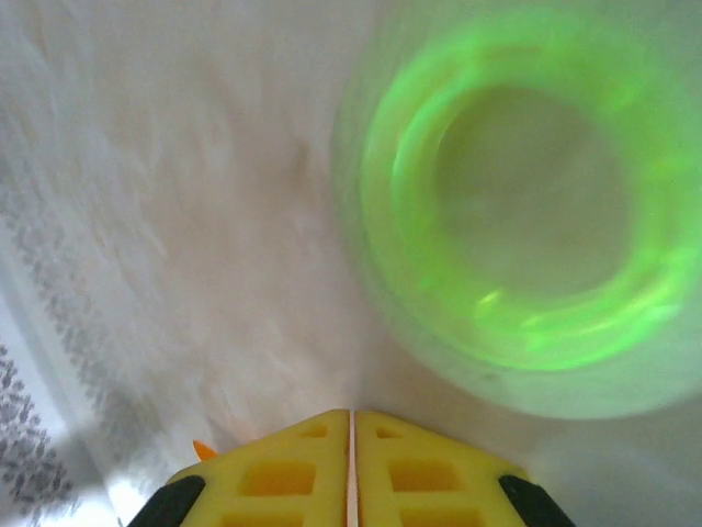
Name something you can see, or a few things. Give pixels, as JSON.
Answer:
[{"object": "blurred green ring", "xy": [516, 209]}]

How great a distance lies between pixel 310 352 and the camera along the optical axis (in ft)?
0.331

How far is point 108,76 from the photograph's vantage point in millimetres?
126

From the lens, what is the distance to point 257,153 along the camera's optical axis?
0.088 meters

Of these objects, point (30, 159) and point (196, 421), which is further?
point (30, 159)

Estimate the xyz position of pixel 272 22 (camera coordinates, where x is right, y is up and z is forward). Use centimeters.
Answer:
(-1.3, 4.1, 7.2)

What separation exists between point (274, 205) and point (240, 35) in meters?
0.032

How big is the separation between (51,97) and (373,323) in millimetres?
174

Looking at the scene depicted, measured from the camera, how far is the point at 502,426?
6.8cm

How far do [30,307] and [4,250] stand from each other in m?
0.113

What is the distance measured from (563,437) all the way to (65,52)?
18.0 centimetres

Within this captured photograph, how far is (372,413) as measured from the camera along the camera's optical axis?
86mm

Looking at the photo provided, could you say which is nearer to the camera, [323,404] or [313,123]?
[313,123]

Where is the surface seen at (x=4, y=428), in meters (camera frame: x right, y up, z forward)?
(-0.514, -0.238, 0.634)

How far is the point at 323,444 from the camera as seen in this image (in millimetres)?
73

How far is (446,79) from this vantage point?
5.1cm

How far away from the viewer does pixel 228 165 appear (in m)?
0.097

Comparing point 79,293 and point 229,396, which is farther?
point 79,293
